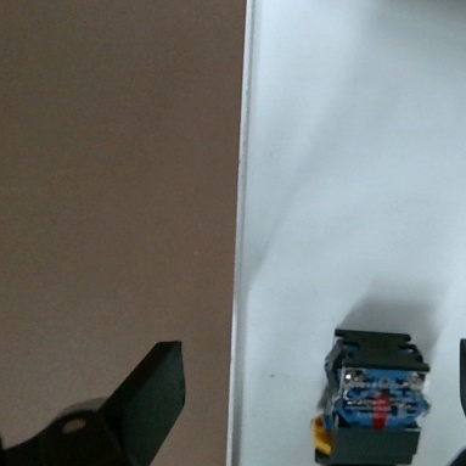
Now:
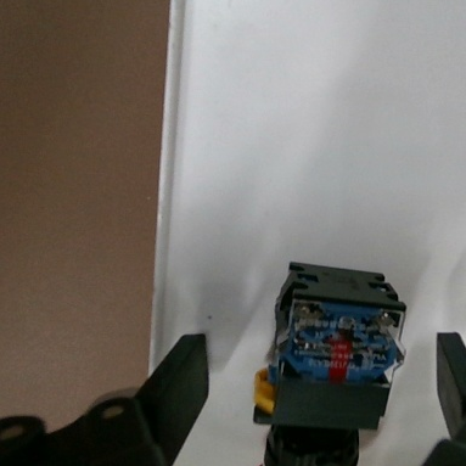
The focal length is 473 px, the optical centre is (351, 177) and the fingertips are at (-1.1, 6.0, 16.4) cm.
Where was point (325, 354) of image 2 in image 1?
[368, 408]
